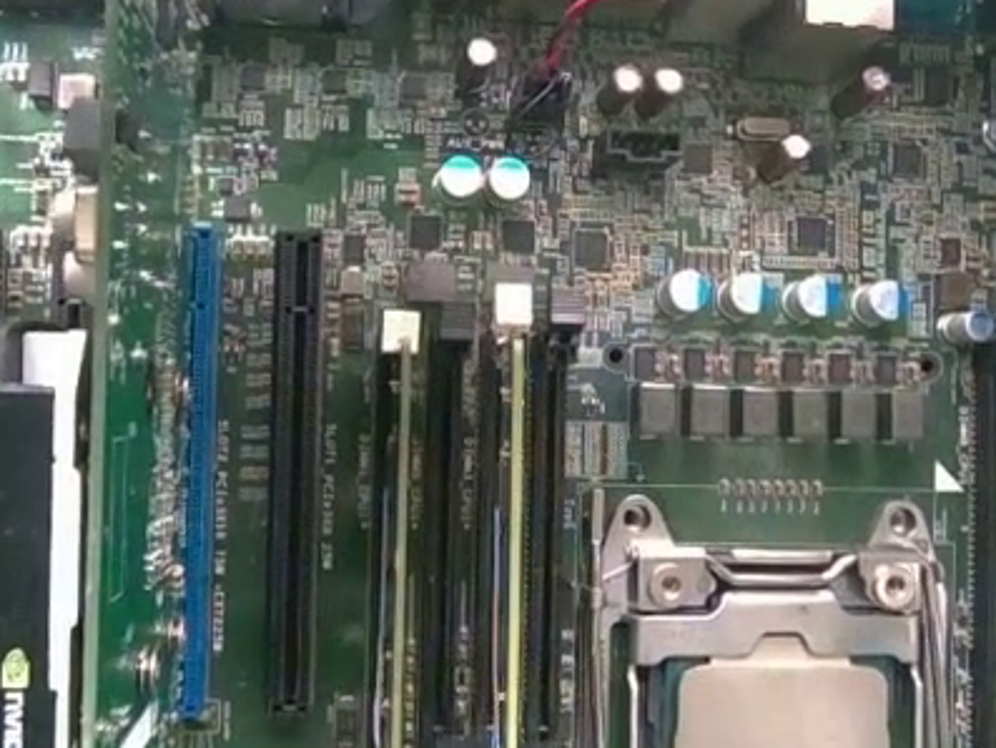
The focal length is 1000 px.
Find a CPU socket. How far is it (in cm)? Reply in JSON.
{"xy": [784, 729], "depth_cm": 19.4}
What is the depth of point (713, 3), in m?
0.184
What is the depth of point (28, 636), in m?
0.121
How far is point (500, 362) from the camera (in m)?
0.192
